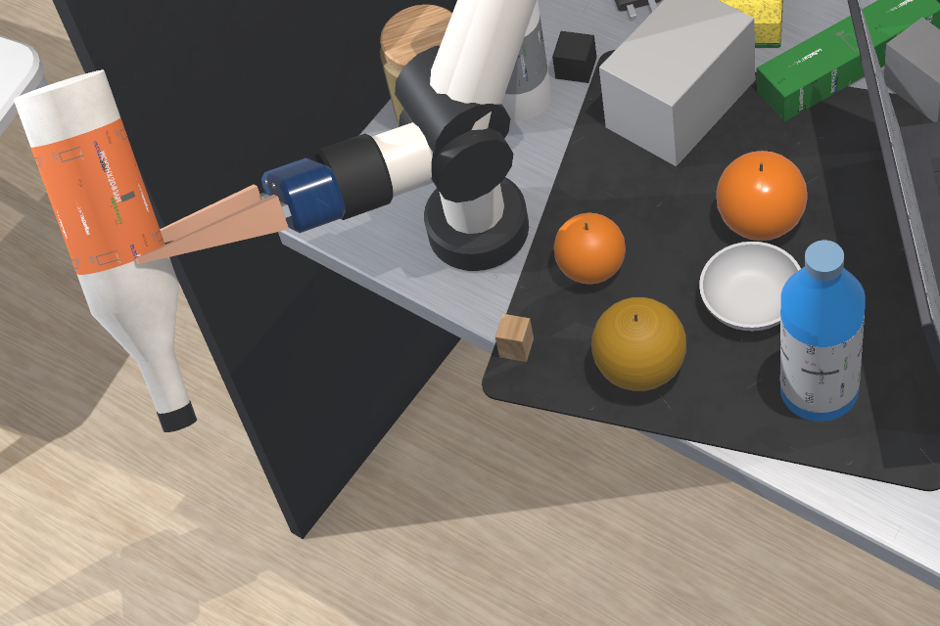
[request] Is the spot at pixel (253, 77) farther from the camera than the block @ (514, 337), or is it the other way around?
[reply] The spot at pixel (253, 77).
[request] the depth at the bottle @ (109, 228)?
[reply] 1.57 metres.
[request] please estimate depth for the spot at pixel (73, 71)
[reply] 3.10 metres.
